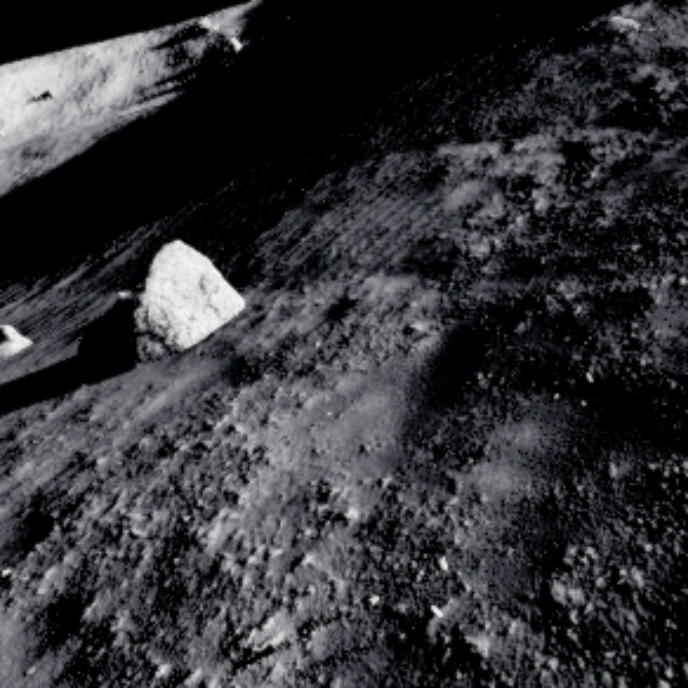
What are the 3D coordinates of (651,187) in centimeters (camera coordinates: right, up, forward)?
(285, 146, 666)

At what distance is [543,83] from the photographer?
12.3 meters

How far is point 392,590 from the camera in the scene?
3317 mm

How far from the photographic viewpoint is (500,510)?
342 cm

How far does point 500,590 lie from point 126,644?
187cm

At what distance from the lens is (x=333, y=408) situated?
207 inches

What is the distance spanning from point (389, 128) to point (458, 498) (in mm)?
12425

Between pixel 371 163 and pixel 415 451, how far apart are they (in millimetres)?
9686

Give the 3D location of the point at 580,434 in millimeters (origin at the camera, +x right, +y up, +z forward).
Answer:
(1165, -430, 3625)

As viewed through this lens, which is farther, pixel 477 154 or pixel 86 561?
pixel 477 154

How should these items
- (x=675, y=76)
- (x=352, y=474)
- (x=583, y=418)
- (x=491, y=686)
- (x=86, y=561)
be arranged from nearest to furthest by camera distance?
(x=491, y=686), (x=583, y=418), (x=352, y=474), (x=86, y=561), (x=675, y=76)

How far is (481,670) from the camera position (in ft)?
8.77

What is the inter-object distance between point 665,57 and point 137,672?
1105cm

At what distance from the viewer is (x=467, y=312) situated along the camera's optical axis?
592cm

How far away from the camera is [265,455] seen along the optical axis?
16.5 feet

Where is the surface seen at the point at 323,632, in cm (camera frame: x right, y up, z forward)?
(-7, -120, 328)

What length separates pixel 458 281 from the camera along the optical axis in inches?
265

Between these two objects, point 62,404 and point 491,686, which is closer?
point 491,686

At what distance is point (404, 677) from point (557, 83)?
11222mm

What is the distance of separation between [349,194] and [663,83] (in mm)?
4958

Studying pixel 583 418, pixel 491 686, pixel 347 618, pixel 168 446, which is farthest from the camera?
pixel 168 446

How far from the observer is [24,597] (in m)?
4.56

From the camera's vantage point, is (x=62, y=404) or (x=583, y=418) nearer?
(x=583, y=418)
